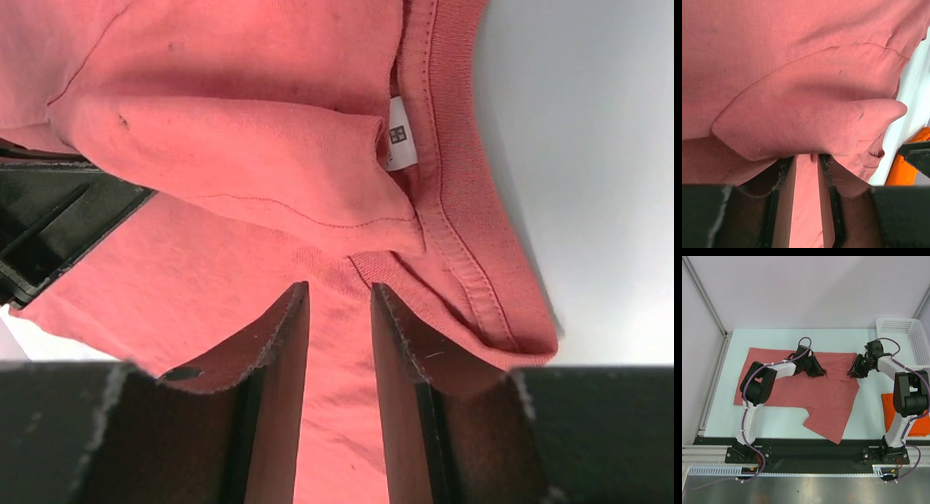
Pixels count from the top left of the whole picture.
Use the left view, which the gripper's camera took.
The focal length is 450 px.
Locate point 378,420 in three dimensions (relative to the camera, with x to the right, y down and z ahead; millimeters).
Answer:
(25, 99, 254)

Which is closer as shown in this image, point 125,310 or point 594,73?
point 594,73

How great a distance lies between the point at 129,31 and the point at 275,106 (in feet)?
0.320

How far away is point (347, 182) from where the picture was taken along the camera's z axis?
0.516ft

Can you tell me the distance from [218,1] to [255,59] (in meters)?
0.025

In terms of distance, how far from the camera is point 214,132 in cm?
16.9

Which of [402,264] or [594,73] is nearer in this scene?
[594,73]

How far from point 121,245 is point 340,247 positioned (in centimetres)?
21.5

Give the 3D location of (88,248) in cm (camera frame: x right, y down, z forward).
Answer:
(-13.4, -0.2, 23.1)

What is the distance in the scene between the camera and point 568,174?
135 millimetres

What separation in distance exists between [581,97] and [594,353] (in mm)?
96

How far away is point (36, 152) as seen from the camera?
0.759 ft

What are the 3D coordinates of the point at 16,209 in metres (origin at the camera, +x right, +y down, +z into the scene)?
(-0.162, -0.021, 0.215)

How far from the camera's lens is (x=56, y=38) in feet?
0.785

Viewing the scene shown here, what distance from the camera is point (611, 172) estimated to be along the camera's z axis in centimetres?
12.9

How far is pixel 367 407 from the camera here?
253mm

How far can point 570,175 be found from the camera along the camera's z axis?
13.5 centimetres

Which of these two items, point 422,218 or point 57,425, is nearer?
point 57,425

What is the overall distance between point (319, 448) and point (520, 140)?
0.261 meters

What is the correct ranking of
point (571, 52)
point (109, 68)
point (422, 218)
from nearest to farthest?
1. point (571, 52)
2. point (422, 218)
3. point (109, 68)

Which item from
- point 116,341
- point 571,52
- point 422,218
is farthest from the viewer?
point 116,341

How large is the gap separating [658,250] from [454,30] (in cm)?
9.5

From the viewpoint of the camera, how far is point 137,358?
0.420m
